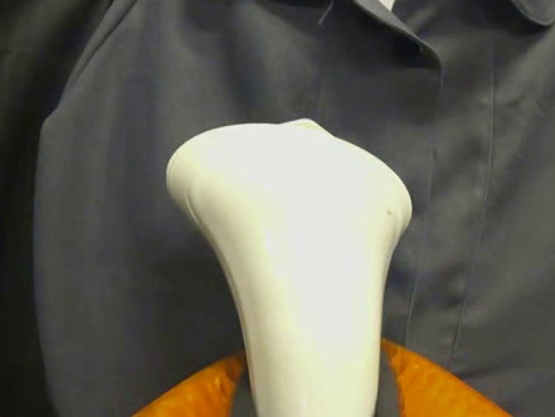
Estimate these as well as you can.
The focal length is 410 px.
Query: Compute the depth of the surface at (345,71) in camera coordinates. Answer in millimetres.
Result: 216
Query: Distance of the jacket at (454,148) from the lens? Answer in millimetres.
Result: 213
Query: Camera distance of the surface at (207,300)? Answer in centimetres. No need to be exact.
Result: 22
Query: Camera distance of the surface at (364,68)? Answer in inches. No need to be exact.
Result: 8
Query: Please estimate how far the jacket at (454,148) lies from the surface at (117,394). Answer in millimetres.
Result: 257
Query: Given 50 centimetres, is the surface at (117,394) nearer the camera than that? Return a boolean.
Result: True
